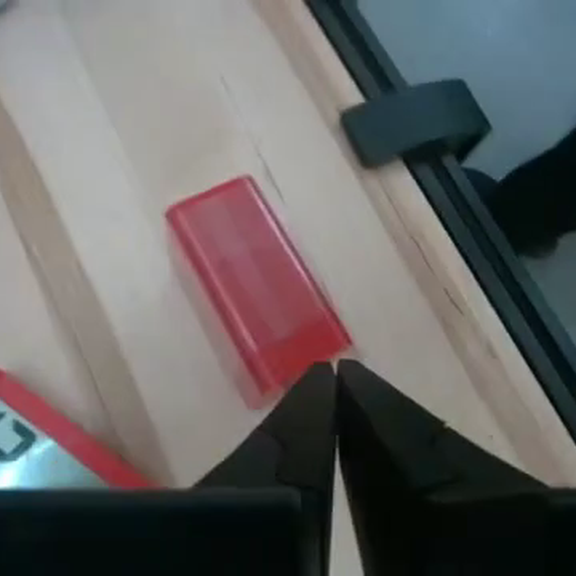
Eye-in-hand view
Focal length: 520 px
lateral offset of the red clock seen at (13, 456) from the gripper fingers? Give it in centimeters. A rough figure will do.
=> left by 9 centimeters
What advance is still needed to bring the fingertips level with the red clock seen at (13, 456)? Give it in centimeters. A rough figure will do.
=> 2 centimeters
